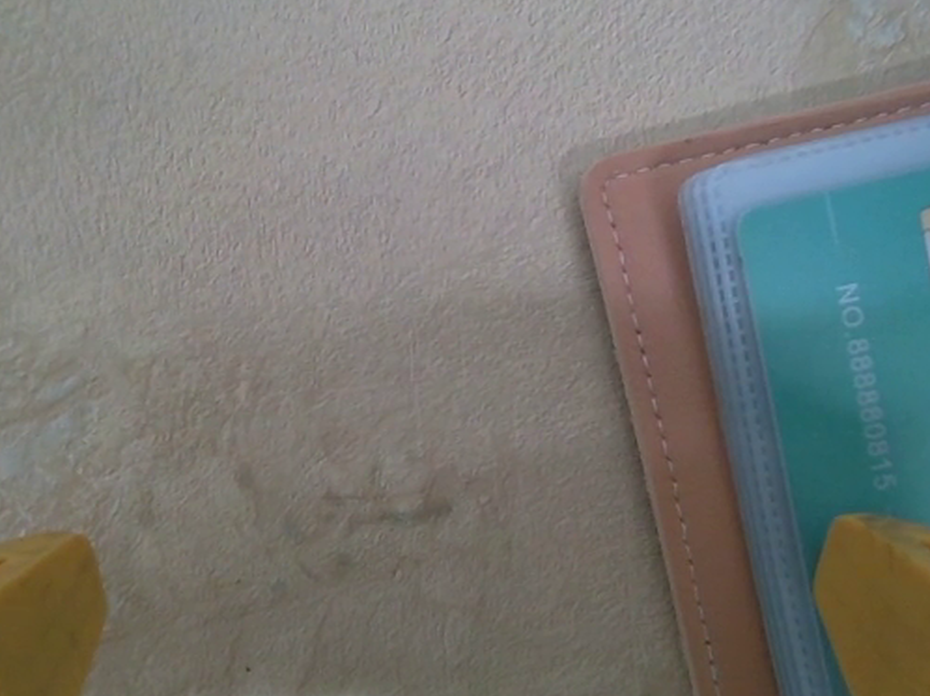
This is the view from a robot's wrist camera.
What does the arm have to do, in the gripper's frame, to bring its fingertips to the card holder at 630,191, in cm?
2.6 centimeters to the right, then 3.8 centimeters up, then 3.2 centimeters forward
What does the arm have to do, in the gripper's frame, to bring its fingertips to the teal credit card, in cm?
5.8 centimeters to the right, then 3.1 centimeters up, then 1.5 centimeters forward
